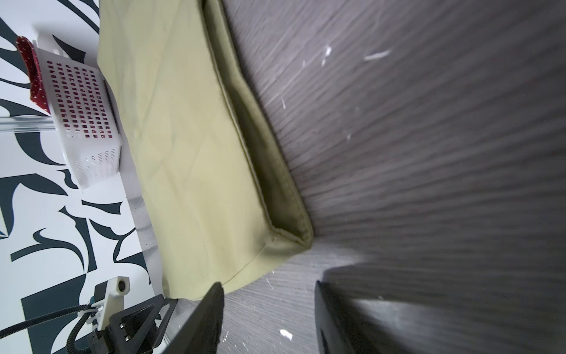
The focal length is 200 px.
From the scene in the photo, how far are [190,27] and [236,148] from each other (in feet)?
0.221

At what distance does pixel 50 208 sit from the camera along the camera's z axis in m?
0.624

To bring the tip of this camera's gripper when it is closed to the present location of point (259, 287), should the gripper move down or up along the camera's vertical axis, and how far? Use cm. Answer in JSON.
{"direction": "down", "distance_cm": 2.0}

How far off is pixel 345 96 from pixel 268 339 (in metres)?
0.157

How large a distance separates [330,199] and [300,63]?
0.053 metres

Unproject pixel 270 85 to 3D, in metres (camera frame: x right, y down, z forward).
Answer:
(0.000, -0.040, 0.091)

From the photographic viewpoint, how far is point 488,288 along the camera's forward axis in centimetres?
5.1

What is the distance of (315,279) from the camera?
0.318 ft

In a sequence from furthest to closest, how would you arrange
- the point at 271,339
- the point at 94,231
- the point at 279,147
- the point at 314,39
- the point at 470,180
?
the point at 94,231
the point at 271,339
the point at 279,147
the point at 314,39
the point at 470,180

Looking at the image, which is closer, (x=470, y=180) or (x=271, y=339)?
(x=470, y=180)

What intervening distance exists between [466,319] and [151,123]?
0.803 ft

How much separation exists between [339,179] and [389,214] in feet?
0.066

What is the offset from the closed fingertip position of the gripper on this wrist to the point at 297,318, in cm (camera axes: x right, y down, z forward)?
(1.6, 2.4, 1.9)

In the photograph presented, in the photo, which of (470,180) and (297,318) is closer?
(470,180)

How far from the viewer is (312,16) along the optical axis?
7.1 cm

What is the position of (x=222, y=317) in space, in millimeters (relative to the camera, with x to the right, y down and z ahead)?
(-22, 59, 90)

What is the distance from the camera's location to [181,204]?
0.192 m

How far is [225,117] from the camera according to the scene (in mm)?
102

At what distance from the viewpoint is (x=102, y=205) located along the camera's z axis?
2.300ft

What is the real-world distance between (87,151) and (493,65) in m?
0.602

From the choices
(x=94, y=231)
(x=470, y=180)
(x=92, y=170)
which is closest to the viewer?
(x=470, y=180)

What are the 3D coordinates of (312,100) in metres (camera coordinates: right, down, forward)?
(0.017, -0.029, 0.078)

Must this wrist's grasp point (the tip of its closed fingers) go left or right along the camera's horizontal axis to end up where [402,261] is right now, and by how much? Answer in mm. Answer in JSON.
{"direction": "right", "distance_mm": 45}

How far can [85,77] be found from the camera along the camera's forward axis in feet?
1.517

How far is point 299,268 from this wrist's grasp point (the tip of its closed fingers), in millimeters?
20

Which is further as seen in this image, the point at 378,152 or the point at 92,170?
the point at 92,170

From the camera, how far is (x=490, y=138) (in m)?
0.046
